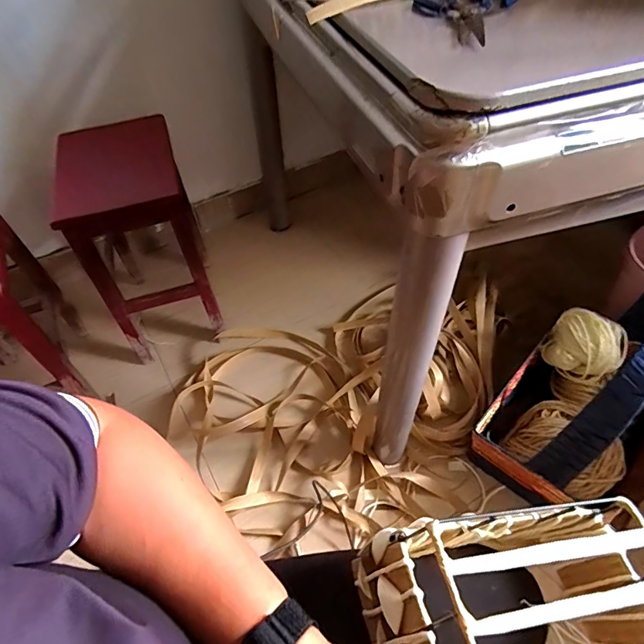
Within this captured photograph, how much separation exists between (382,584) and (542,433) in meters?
0.60

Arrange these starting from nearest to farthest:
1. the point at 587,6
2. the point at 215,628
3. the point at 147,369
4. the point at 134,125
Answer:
the point at 215,628 → the point at 587,6 → the point at 134,125 → the point at 147,369

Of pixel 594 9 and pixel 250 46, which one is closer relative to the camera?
pixel 594 9

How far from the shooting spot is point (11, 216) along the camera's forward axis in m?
1.17

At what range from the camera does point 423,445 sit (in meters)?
0.95

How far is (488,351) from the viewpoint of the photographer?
1.11 meters

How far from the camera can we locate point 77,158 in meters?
1.08

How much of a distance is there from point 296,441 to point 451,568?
0.68m

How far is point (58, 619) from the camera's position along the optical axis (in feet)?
0.63

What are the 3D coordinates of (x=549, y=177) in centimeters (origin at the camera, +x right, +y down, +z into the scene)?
(20.9, -13.3, 41.4)

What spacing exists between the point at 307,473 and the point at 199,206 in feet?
3.08

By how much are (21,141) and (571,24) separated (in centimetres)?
123.8

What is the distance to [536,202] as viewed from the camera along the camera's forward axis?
43.6cm

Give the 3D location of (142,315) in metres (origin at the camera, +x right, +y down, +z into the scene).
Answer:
(-0.501, -0.018, 1.202)

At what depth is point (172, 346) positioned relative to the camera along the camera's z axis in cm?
114.5

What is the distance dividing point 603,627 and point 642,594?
55.3cm

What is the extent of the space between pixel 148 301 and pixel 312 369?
1.381 ft

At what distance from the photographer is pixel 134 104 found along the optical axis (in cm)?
115.1

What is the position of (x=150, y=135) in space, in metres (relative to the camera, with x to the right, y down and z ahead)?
(-0.411, -0.443, 1.041)

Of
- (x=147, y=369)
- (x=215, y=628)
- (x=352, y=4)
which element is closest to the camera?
(x=215, y=628)

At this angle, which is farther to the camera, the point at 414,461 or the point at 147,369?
the point at 147,369

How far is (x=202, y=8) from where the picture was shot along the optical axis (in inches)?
41.62
